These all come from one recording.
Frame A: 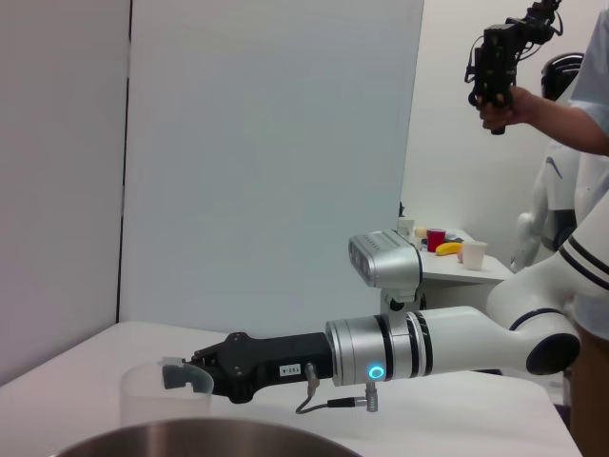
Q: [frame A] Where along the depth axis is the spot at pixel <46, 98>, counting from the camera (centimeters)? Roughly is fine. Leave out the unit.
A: 66
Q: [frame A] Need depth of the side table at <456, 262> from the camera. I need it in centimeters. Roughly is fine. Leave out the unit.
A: 194
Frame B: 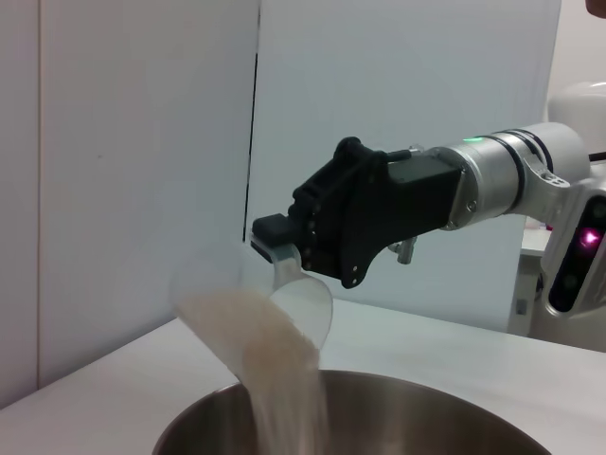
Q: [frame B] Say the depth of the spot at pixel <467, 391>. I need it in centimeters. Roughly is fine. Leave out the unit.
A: 61
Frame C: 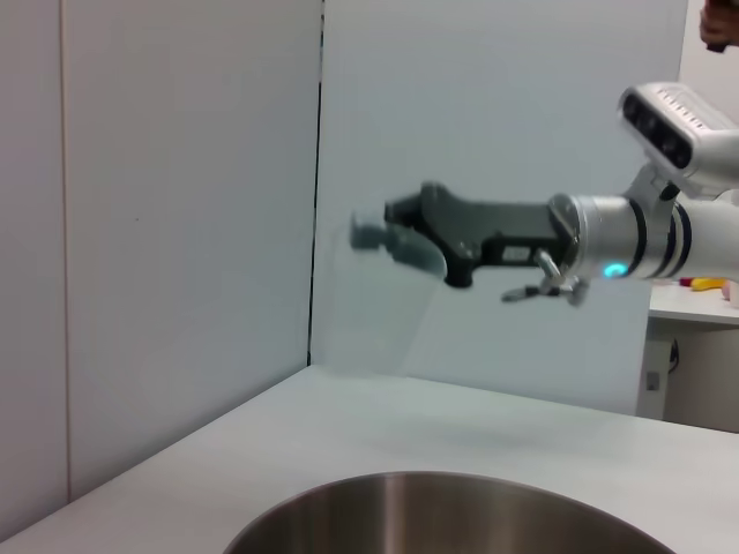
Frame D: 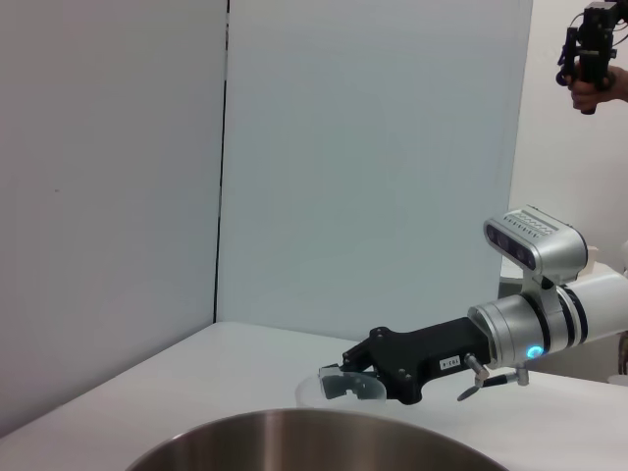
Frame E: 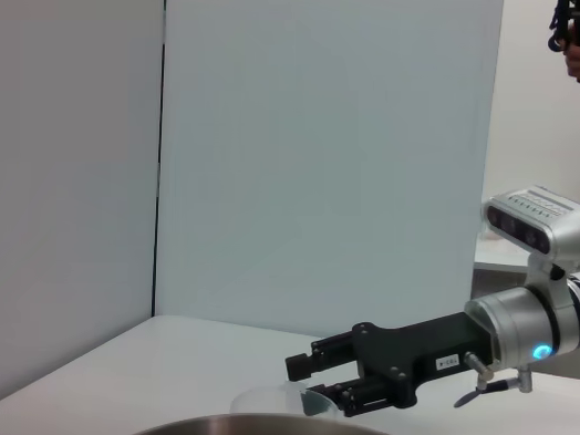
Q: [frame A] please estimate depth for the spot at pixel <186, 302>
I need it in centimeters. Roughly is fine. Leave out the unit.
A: 87
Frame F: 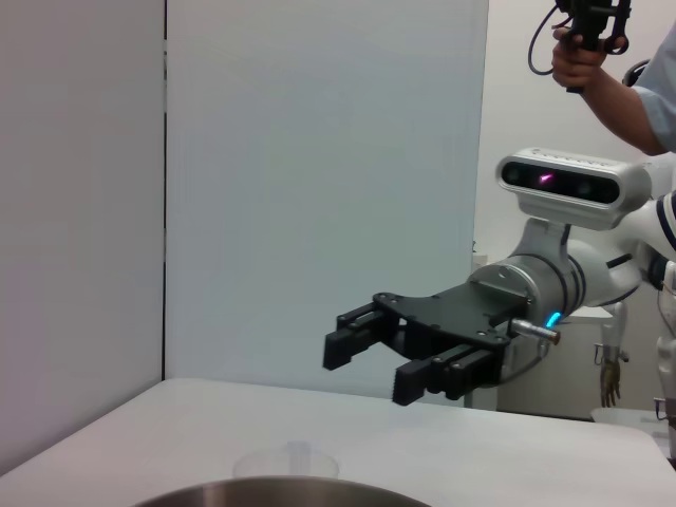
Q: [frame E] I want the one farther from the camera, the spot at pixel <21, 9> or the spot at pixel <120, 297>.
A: spot at pixel <120, 297>
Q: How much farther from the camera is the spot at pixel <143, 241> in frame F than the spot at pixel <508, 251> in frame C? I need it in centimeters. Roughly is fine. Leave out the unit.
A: 29
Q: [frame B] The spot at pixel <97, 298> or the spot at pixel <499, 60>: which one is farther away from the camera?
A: spot at pixel <499, 60>
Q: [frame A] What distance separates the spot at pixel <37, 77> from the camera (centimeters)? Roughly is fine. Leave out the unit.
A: 64
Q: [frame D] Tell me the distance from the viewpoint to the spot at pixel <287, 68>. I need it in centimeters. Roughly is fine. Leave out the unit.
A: 83
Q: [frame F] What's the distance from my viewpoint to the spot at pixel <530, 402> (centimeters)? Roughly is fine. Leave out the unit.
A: 237
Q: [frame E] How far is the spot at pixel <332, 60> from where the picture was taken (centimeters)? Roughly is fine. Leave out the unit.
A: 81
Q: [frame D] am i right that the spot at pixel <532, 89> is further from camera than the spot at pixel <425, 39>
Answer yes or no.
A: Yes
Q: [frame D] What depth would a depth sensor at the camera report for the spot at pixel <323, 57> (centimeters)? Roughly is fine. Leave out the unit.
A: 82
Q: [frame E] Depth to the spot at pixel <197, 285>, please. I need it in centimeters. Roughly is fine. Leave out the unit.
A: 89
